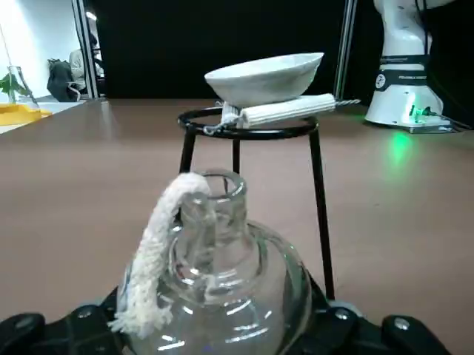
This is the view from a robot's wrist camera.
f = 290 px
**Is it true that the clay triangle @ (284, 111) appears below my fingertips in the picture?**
No

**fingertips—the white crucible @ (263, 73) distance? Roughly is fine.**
Roughly 11 centimetres

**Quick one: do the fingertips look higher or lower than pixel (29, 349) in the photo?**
Higher

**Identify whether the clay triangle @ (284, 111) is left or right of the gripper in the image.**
Right

